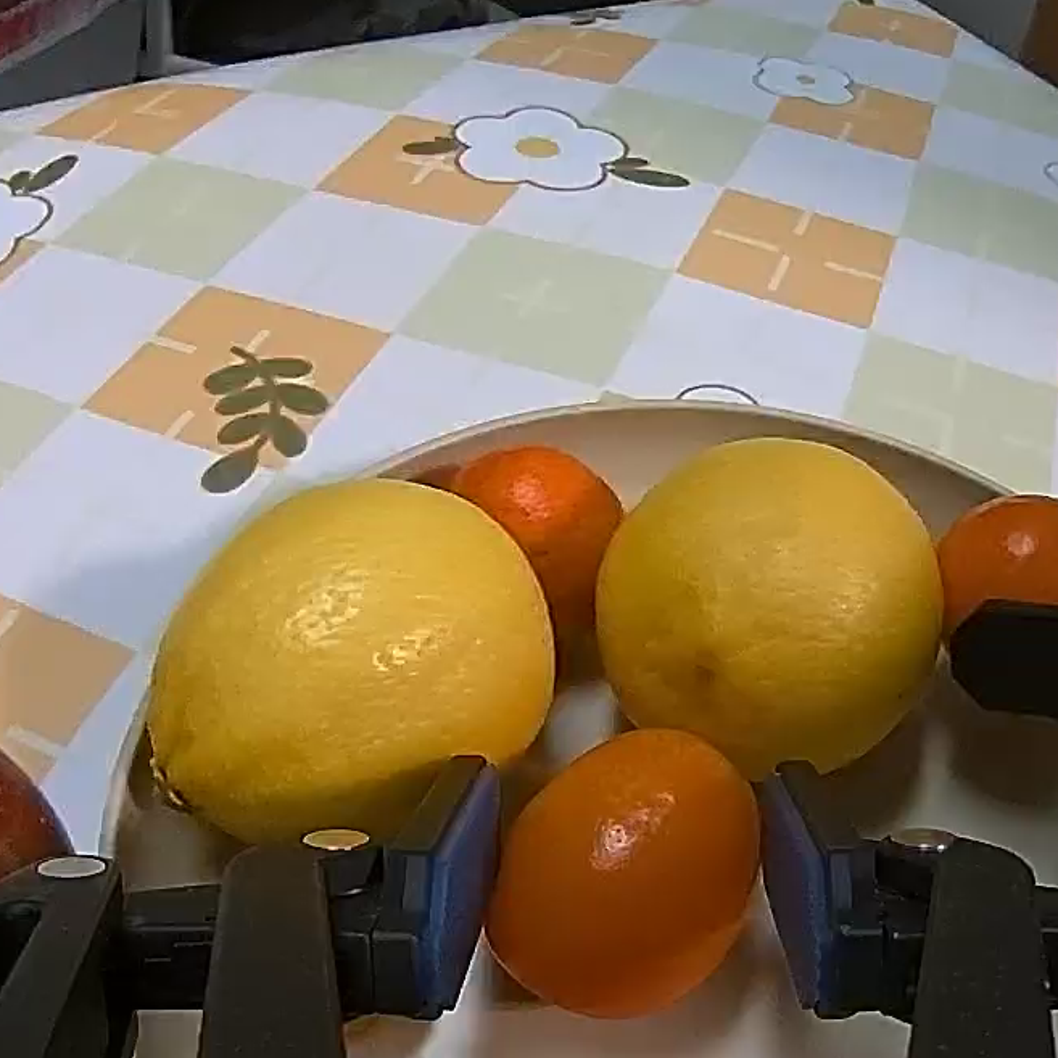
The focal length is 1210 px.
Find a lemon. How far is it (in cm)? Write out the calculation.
Position in the image: (366, 638)
Endpoints: (162, 769), (521, 554)
Span in the image = sqrt((521 - 162)**2 + (769 - 554)**2) = 418 px
Real span ~ 6.2 cm
Distance = focal length * real span / span in the image = 1210 * 6.2 / 418 = 17.9 cm
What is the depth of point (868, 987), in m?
0.104
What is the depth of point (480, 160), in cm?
36.3
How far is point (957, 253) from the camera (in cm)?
35.7
